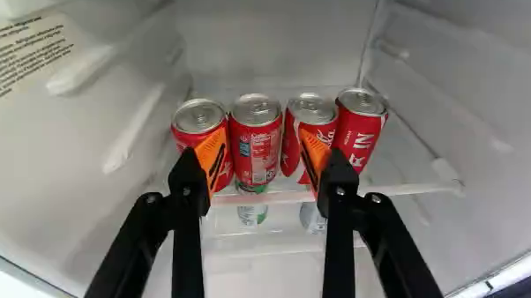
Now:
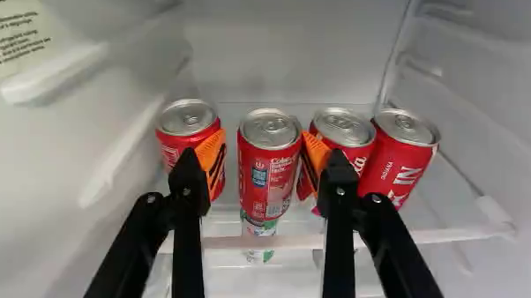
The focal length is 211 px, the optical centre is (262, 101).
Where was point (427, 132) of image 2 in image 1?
[380, 105]
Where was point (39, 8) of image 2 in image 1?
[64, 21]
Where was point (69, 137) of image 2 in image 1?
[94, 119]
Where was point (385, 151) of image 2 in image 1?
[345, 122]
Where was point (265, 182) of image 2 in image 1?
[248, 152]
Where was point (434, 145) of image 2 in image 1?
[382, 115]
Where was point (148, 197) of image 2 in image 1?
on the gripper
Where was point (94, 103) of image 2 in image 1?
[109, 92]
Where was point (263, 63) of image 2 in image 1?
[251, 51]
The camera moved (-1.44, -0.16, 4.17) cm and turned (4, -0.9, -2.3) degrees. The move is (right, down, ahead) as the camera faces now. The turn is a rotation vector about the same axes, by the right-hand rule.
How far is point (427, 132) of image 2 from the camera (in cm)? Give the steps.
In image 1: (380, 105)
Lens distortion: small
Without the rotation = (380, 105) rotated by (-4, 0.9, 2.3) degrees = (384, 125)
Disparity in x = 384 - 427 = -43 px
Pixels from centre = 384 - 262 = 122 px
Depth = (focal length * move right - pixels from centre * move ahead) / disparity = (211 * (-1.44) - 122 * 4.17) / (-43) = (-303.84 - 508.74) / (-43) = -812.58 / (-43) = 18.9 cm
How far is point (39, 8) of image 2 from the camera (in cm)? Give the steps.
In image 1: (64, 21)
Lens distortion: too large to triangulate
Estimated depth: about 10.8 cm
